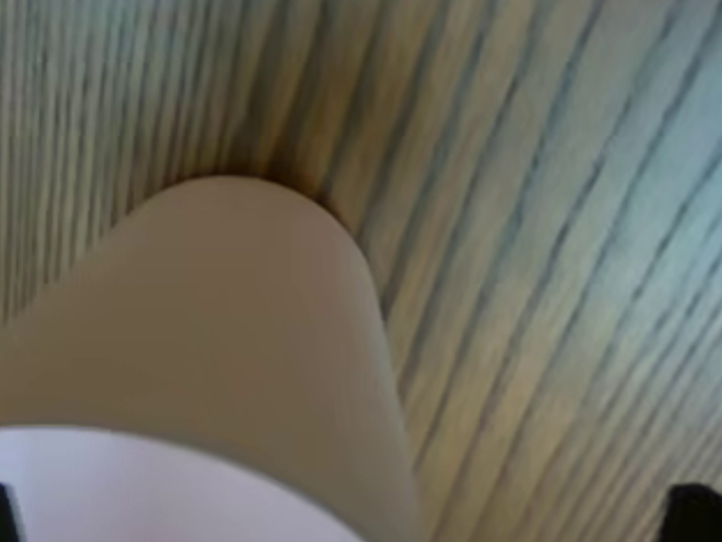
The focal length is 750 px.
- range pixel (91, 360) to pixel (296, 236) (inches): 2.1
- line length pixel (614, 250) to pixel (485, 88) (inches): 1.7
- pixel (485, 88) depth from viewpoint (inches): 5.4
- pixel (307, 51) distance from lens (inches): 5.3
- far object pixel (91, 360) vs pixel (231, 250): pixel (231, 250)
